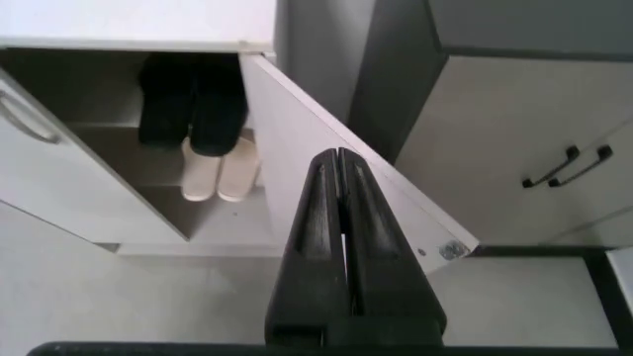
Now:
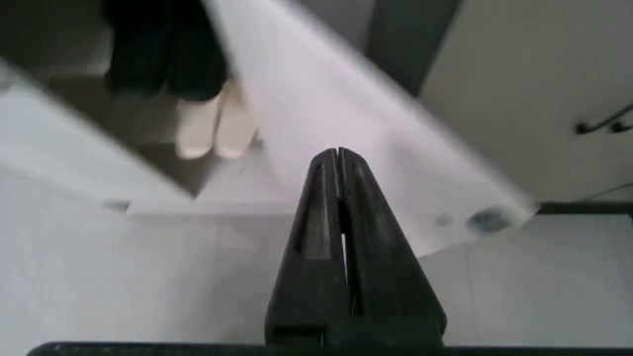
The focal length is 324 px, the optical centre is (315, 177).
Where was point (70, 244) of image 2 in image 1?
[53, 287]
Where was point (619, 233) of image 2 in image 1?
[576, 276]
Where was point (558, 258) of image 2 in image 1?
[525, 299]
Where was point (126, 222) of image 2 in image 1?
[116, 262]
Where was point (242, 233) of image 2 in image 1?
[231, 276]
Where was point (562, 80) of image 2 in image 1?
[506, 147]
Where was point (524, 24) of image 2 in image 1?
[474, 109]
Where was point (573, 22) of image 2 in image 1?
[507, 109]
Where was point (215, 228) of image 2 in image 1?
[204, 271]
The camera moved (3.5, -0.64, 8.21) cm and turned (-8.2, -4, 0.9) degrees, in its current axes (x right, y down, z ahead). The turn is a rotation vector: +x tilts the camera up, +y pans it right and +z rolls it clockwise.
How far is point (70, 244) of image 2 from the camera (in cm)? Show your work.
Match in image 1: (53, 287)
Lens distortion: small
With the camera's turn undone = (53, 287) rotated by (8.2, 4, -0.9) degrees = (98, 237)
Parallax in x = 98 − 70 = 28 px
Pixels from centre = 98 − 315 = -217 px
Depth = (focal length × move right − pixels from centre × move ahead) ÷ parallax = (324 × 3.5 − (-217) × 8.21) ÷ 28 = (1134 − (-1781.57)) ÷ 28 = 2915.57 ÷ 28 = 104.1 cm
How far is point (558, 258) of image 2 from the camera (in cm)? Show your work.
Match in image 1: (525, 299)
Lens distortion: small
With the camera's turn undone = (525, 299) rotated by (8.2, 4, -0.9) degrees = (550, 250)
Parallax in x = 550 − 558 = -8 px, too small to triangulate
Depth ≈ 99.8 cm
